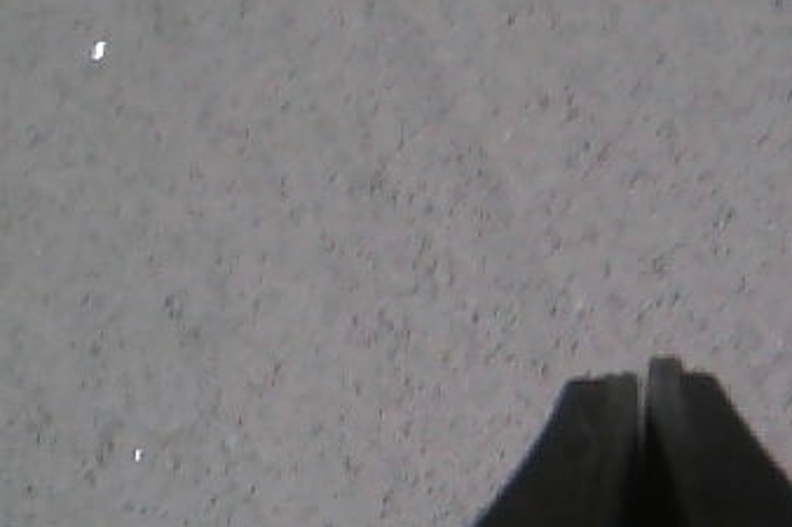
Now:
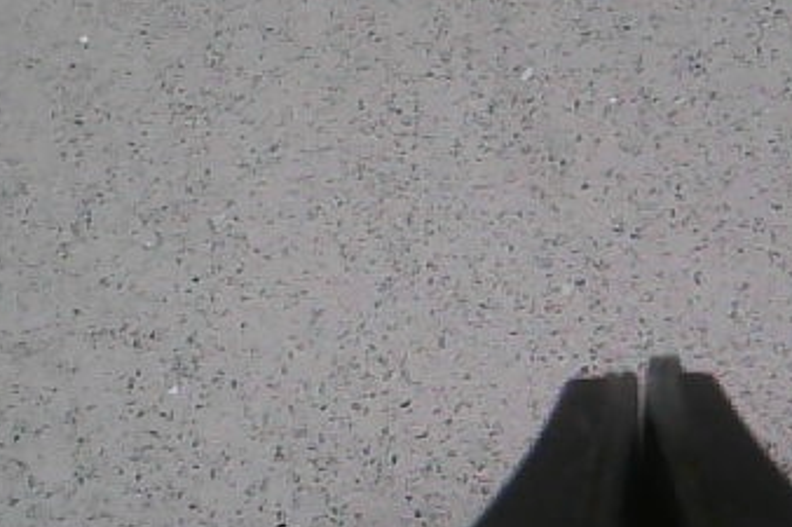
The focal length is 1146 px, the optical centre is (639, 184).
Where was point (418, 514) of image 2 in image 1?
out of view
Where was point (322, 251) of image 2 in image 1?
[323, 474]
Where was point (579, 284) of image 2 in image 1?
hidden
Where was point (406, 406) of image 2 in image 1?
out of view
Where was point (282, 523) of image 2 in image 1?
out of view
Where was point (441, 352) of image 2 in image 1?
out of view
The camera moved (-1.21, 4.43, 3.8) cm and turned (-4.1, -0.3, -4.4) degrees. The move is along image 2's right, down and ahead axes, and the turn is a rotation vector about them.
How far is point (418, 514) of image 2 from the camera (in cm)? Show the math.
Match in image 1: out of view, so can't triangulate
Estimated depth: about 34.1 cm
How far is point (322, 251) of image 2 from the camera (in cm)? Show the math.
Match in image 1: (323, 474)
Lens distortion: small
Without the rotation = (323, 474) rotated by (4.1, 0.3, 4.4) degrees = (316, 364)
Disparity in y = 364 - 251 = 113 px
Pixels from centre = 364 - 184 = 180 px
Depth = (focal length * move down - pixels from centre * move ahead) / disparity = (1146 * 4.43 - 180 * 3.8) / 113 = (5076.78 - 684) / 113 = 4392.78 / 113 = 38.9 cm
